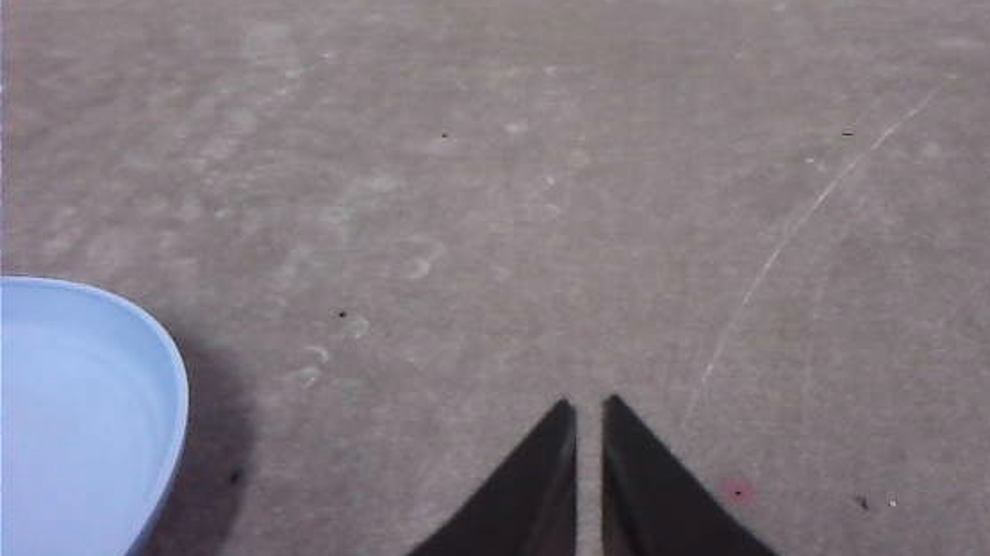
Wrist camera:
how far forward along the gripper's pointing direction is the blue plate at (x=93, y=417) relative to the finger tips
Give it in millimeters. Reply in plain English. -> The blue plate at (x=93, y=417) lies ahead of the gripper tips, along the gripper axis, by 131mm.
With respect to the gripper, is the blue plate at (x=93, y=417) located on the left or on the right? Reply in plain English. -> The blue plate at (x=93, y=417) is positioned to the gripper's left.
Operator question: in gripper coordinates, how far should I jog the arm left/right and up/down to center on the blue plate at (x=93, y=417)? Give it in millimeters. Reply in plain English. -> The sideways and vertical offset from the gripper's axis to the blue plate at (x=93, y=417) is 168mm left and 87mm down.
